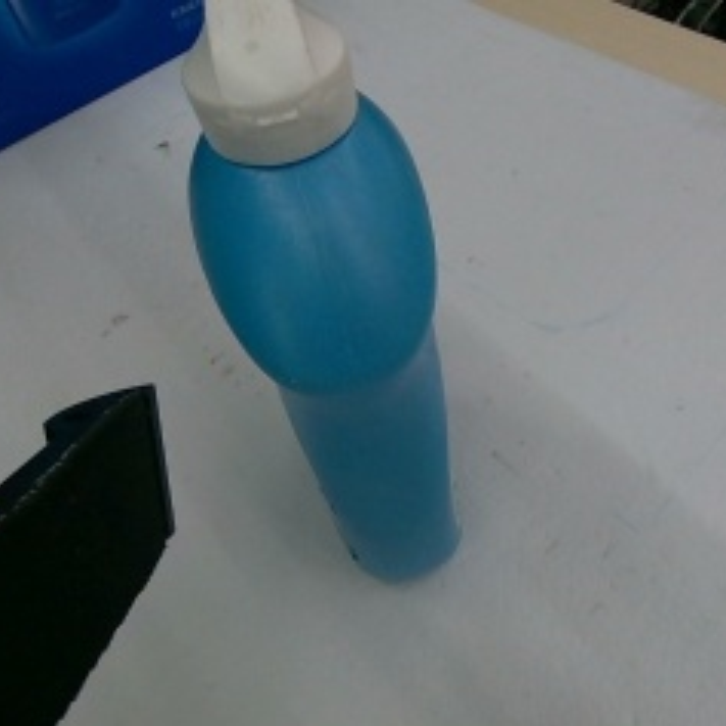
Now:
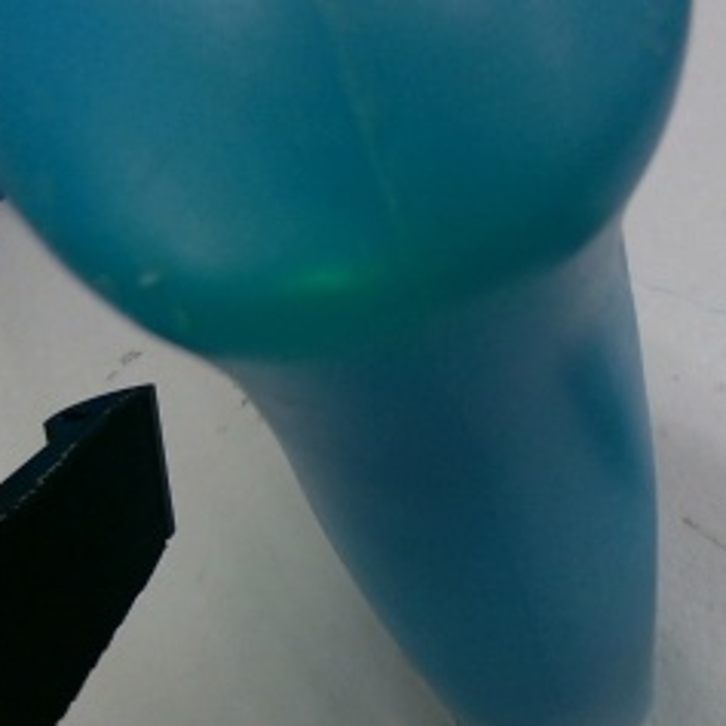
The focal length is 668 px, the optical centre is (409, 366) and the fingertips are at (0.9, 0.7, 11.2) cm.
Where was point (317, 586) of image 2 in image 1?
[273, 484]
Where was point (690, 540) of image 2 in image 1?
[492, 465]
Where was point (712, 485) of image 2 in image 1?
[511, 433]
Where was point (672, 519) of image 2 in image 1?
[485, 452]
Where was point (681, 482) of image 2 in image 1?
[494, 430]
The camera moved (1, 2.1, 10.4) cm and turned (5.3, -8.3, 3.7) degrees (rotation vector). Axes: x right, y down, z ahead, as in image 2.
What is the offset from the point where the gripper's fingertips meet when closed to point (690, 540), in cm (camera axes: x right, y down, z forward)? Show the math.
In image 1: (492, 465)
Lens distortion: small
With the camera's turn undone = (492, 465) rotated by (-5.3, 8.3, -3.7) degrees = (604, 524)
Shift in x = 604 - 690 = -86 px
Pixels from centre = 604 - 409 = 195 px
Depth = (focal length * move right - pixels from centre * move ahead) / shift = (668 * 1 - 195 * 10.4) / (-86) = (668 - 2028) / (-86) = -1360 / (-86) = 15.8 cm
Right of the camera = (x - centre x) * depth / focal length = (690 - 409) * 15.8 / 668 = 6.6 cm
Down from the camera = (y - centre y) * depth / focal length = (540 - 366) * 15.8 / 668 = 4.1 cm
From the fingertips = (right, down, depth) - fingertips = (6.6, 4.1, 15.8) - (0.9, 0.7, 11.2) = (5.7, 3.4, 4.6) cm
Is that point where the fingertips would close? no
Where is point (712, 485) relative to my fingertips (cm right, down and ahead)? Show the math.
In image 1: (511, 433)
Lens distortion: small
With the camera's turn undone = (511, 433) rotated by (-5.3, 8.3, -3.7) degrees = (622, 489)
Shift in x = 622 - 712 = -90 px
Pixels from centre = 622 - 409 = 213 px
Depth = (focal length * move right - pixels from centre * move ahead) / shift = (668 * 1 - 213 * 10.4) / (-90) = (668 - 2215.2) / (-90) = -1547.2 / (-90) = 17.2 cm
Right of the camera = (x - centre x) * depth / focal length = (712 - 409) * 17.2 / 668 = 7.8 cm
Down from the camera = (y - centre y) * depth / focal length = (485 - 366) * 17.2 / 668 = 3.1 cm
From the fingertips = (right, down, depth) - fingertips = (7.8, 3.1, 17.2) - (0.9, 0.7, 11.2) = (6.9, 2.4, 6.0) cm
Is that point where the fingertips would close? no
